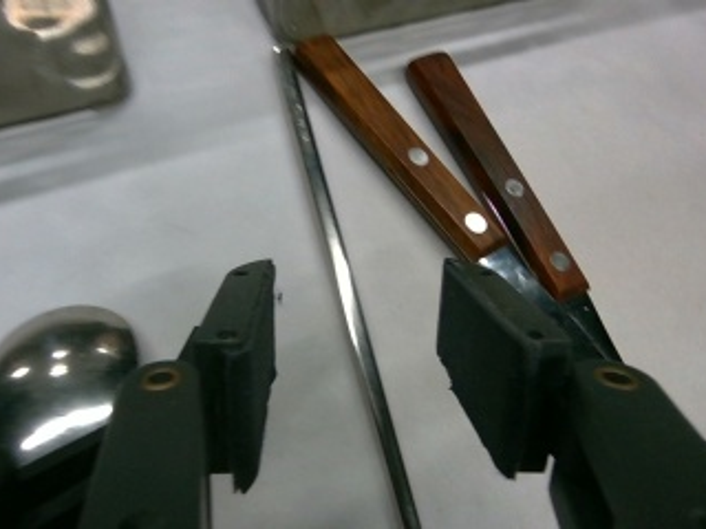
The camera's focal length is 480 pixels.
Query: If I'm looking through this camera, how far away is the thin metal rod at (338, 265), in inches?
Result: 6 in
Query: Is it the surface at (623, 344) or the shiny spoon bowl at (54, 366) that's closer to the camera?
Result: the shiny spoon bowl at (54, 366)
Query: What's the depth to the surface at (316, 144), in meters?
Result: 0.16 m
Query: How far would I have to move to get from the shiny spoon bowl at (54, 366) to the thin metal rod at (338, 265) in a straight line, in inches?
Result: 3 in
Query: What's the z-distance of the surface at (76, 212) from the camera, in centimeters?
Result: 14 cm
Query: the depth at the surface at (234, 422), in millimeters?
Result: 70 mm
